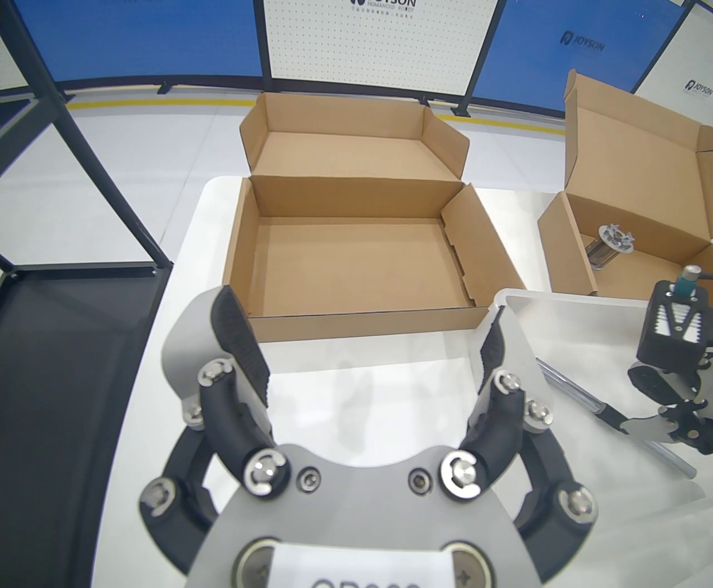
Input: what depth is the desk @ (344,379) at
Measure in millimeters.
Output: about 292 millimeters
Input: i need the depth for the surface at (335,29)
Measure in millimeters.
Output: about 1500 millimeters
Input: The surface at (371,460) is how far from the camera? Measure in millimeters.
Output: about 253 millimeters
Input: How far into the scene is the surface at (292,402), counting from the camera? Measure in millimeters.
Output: about 274 millimeters
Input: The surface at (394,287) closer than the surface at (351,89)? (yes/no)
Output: yes
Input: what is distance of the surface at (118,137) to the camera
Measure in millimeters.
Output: about 1429 millimeters
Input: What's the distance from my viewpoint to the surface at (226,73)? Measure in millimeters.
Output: about 1579 millimeters
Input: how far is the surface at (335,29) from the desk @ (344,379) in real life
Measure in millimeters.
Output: about 2075 millimeters
